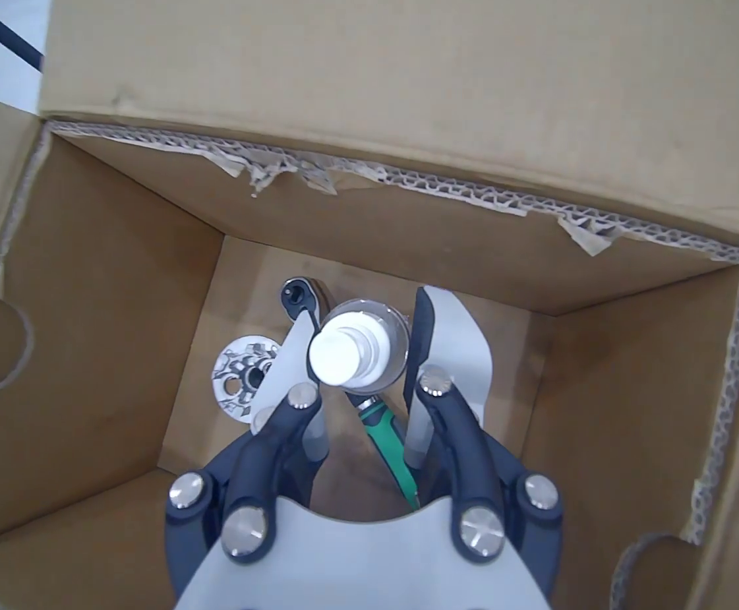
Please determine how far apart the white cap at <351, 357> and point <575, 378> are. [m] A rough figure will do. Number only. 0.17
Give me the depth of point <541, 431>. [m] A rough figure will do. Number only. 0.21
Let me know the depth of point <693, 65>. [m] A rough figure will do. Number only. 0.08
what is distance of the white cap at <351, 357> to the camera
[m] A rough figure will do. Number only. 0.09
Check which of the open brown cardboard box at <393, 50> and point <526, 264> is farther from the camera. point <526, 264>
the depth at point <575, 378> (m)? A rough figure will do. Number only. 0.19
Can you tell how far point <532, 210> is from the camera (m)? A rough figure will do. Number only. 0.10
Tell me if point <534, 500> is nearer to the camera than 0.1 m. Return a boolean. true
